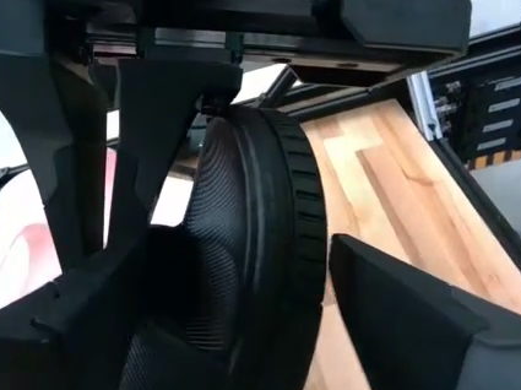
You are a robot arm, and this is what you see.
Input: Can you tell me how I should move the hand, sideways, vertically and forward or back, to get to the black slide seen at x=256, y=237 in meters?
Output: 0.002 m right, then 0.008 m up, then 0.004 m back.
